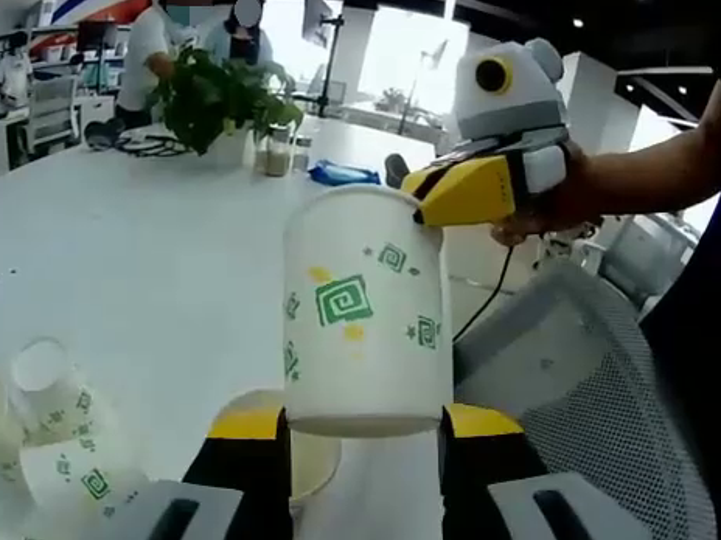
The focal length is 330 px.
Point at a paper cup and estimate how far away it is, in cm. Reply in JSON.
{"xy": [367, 351], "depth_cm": 10.0}
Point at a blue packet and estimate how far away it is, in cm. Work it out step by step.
Location: (328, 173)
Edges: (310, 169), (377, 184)
Apparent size = sqrt((377 - 310)^2 + (184 - 169)^2) = 69 px
Physical size: about 17.1 cm
Distance from the camera = focal length * physical size / apparent size = 330 * 17.1 / 69 = 81.8 cm
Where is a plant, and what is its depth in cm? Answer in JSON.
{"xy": [207, 98], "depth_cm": 58.4}
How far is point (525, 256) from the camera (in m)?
2.623
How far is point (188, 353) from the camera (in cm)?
28.6
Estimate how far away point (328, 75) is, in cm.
208.5
